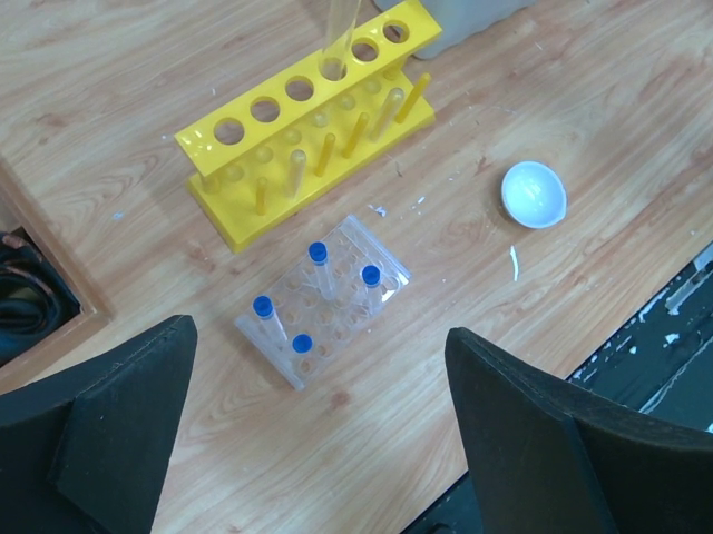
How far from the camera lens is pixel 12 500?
2.38 inches

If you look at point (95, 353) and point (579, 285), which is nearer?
point (95, 353)

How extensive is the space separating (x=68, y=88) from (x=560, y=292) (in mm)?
491

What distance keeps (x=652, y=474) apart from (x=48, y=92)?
50.0 cm

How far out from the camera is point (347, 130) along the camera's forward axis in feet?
1.457

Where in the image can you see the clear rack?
[329,297]

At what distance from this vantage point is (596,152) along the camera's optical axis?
0.512 meters

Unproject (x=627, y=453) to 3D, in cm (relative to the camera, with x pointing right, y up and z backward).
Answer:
(3.4, -2.4, -6.3)

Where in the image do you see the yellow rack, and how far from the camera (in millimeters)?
(283, 97), 354 millimeters

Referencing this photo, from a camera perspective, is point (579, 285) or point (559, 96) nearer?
point (579, 285)

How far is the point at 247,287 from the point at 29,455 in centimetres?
34.9

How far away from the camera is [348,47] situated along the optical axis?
0.352 meters

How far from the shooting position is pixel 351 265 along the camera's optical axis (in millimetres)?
419

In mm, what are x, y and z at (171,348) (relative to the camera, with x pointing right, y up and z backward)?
(-49, -22, -123)

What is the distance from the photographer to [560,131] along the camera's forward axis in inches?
20.03

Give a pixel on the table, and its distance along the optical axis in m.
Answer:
(118, 67), 0.426 m

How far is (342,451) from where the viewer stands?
0.397 meters

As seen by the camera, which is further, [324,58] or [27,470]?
[324,58]

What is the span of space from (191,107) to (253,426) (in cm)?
29.0

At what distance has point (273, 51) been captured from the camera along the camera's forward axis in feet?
1.515
